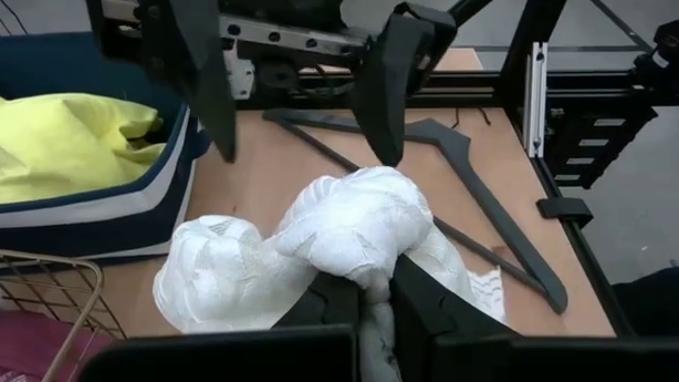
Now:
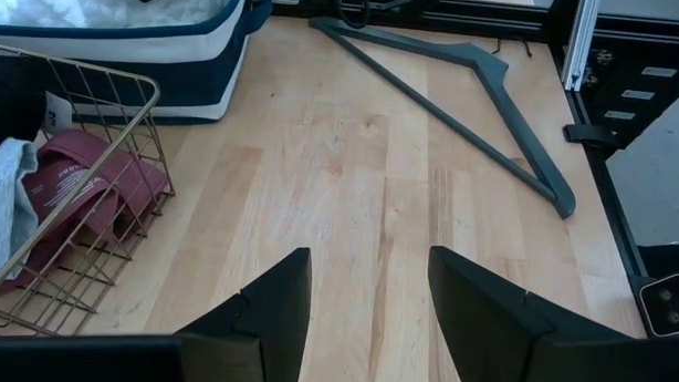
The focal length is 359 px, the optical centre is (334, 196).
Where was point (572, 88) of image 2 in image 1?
[535, 154]
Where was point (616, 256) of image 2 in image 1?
hidden
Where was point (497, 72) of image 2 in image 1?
[461, 149]
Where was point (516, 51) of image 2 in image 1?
[475, 120]
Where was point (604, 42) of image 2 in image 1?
[557, 101]
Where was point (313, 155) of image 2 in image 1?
hidden
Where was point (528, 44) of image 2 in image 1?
[484, 111]
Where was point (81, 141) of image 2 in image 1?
[13, 333]
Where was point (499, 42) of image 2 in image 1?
[457, 113]
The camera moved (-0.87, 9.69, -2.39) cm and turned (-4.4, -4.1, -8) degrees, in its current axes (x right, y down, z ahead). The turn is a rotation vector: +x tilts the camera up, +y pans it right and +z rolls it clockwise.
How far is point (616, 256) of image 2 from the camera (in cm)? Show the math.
Same point in image 1: hidden, so can't triangulate
Depth by eye ≈ 34.2 cm
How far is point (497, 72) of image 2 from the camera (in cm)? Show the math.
Same point in image 1: (461, 149)
Lens distortion: small
Without the rotation = (461, 149) rotated by (4.4, 4.1, 8) degrees = (500, 140)
Disparity in y = 140 - 72 = 68 px
Pixels from centre = 140 - 196 = -56 px
Depth = (focal length × move down - pixels from centre × move ahead) / disparity = (359 × 9.69 - (-56) × (-2.39)) / 68 = (3478.71 - 133.84) / 68 = 3344.87 / 68 = 49.2 cm
